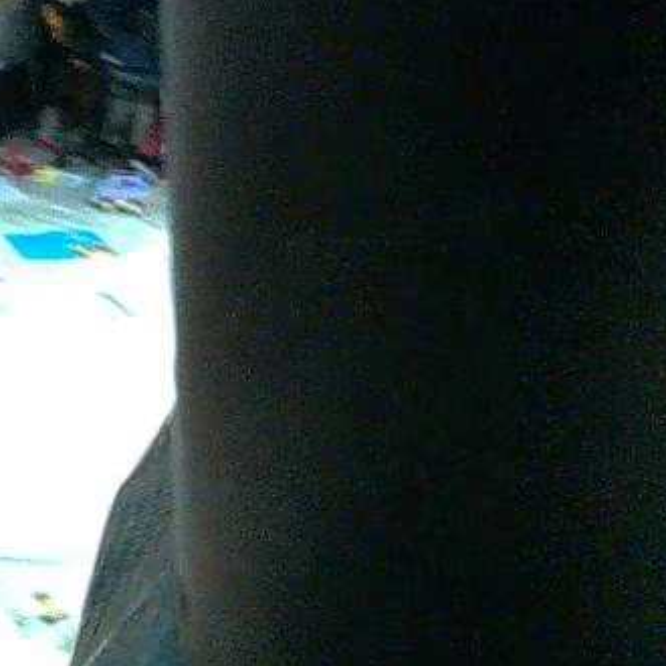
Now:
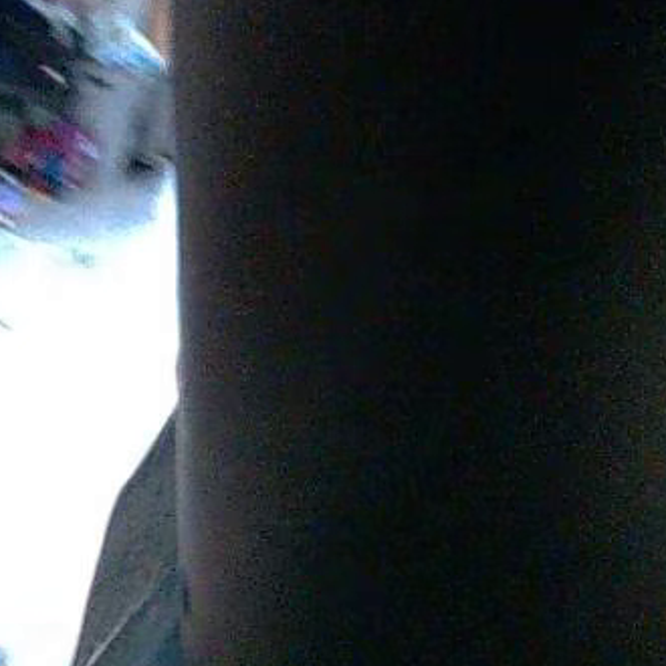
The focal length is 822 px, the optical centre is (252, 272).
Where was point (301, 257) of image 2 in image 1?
moved
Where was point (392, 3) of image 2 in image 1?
moved
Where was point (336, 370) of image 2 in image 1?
moved
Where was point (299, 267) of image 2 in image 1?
moved
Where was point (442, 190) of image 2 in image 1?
moved
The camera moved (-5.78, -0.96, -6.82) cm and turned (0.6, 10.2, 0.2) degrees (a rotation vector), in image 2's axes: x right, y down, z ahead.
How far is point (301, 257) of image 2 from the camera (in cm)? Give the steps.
In image 1: it moved, so can't triangulate
Depth: about 6.0 cm
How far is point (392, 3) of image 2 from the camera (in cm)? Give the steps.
In image 1: it moved, so can't triangulate
Depth: about 5.3 cm
